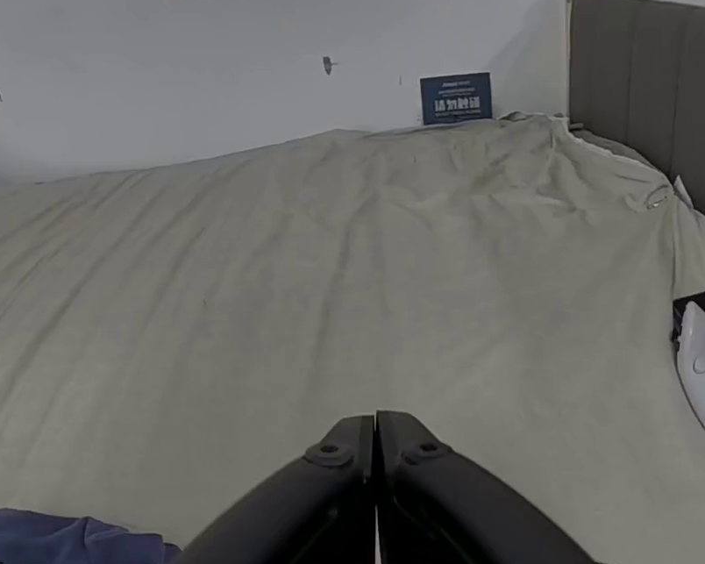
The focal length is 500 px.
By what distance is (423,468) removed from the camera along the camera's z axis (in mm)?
84

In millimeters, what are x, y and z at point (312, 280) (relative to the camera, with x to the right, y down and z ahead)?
(-52, -2, 645)

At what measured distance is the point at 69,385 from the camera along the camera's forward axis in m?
0.520

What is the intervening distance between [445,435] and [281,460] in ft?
0.473

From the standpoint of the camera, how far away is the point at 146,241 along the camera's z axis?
80.4 cm

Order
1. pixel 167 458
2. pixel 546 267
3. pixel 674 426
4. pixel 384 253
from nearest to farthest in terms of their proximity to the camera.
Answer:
1. pixel 674 426
2. pixel 167 458
3. pixel 546 267
4. pixel 384 253

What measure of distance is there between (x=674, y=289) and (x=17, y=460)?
0.733 metres

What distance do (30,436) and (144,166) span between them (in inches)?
37.95

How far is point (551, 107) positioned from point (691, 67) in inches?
25.38

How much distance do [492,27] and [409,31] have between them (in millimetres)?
208

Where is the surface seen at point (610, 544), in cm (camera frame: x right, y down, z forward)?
(18.4, 20.2, 30.8)

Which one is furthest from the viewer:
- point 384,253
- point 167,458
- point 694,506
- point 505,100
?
point 505,100

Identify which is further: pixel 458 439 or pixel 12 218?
pixel 12 218

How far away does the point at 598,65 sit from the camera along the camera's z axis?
0.846 m

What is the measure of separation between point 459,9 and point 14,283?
3.615 ft

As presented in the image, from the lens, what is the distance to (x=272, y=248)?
72.7cm

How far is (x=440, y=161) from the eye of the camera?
91.5 cm

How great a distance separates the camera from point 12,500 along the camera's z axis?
1.282 feet

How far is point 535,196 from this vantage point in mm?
725

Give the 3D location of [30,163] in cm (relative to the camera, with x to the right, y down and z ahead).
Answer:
(-96.4, -31.3, 125.9)

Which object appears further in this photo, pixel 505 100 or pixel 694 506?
pixel 505 100

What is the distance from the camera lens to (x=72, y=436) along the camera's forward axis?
45.9 cm

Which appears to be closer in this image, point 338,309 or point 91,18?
point 338,309
